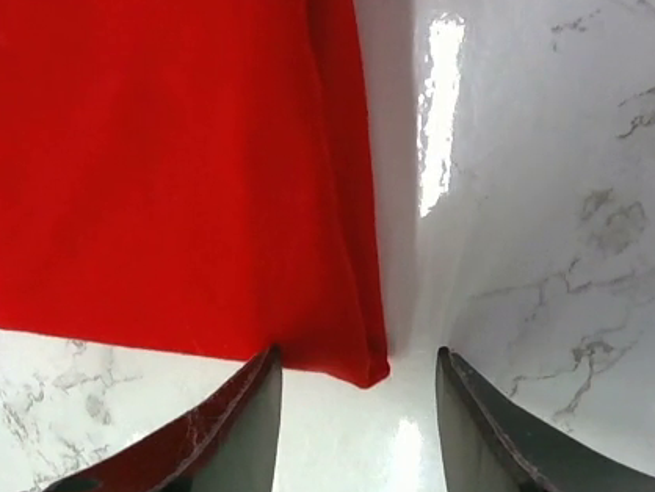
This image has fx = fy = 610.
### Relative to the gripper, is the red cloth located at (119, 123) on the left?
Yes.

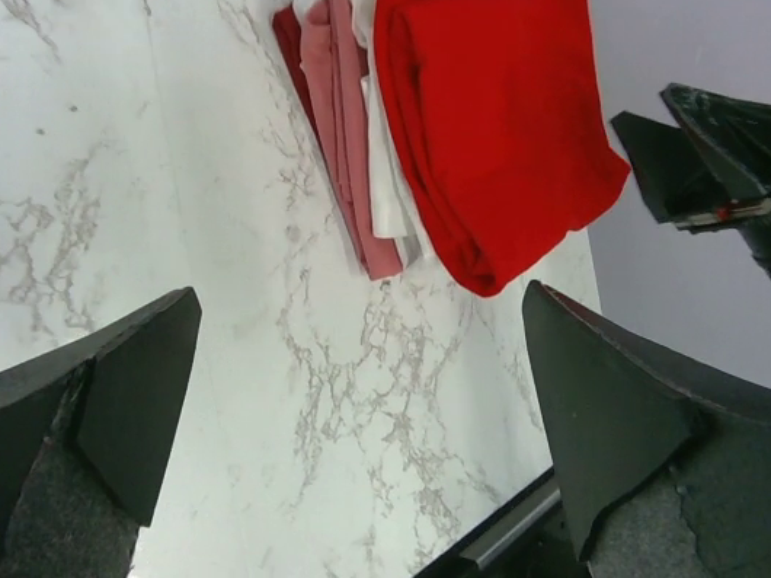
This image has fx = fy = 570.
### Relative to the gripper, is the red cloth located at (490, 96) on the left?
No.

